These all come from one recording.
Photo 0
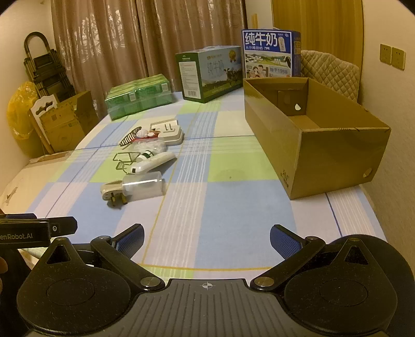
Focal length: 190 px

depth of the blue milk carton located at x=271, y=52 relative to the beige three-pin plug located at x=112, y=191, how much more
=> approx. 27.5 cm
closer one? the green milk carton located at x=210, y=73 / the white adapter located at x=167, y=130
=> the white adapter
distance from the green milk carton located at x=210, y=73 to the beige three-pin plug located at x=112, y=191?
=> approx. 56.0 cm
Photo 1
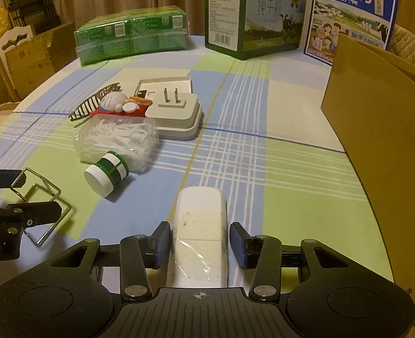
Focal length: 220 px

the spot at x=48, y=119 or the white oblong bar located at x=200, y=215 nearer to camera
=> the white oblong bar located at x=200, y=215
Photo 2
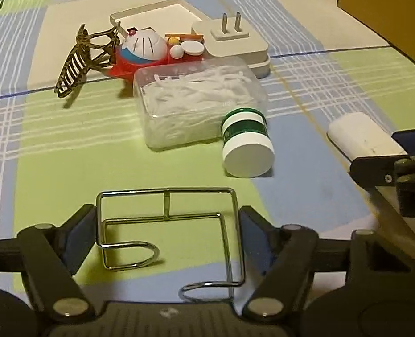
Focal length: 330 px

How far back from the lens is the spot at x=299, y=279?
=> approx. 7.6 cm
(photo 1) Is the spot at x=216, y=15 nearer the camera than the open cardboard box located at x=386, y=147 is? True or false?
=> false
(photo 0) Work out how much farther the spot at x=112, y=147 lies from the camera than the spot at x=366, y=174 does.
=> approx. 25.2 cm
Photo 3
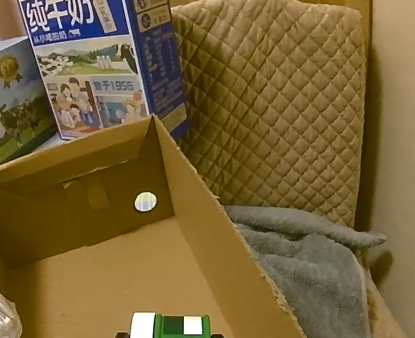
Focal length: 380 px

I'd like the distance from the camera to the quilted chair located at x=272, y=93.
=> approx. 68.2 cm
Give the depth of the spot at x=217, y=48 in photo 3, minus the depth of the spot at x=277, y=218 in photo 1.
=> 45.4 cm
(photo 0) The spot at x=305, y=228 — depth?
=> approx. 26.4 cm
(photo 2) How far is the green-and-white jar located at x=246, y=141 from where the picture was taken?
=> approx. 18.9 cm
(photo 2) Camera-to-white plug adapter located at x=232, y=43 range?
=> approx. 26.2 cm
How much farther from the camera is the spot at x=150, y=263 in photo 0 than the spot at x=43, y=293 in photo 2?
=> 18.9 cm
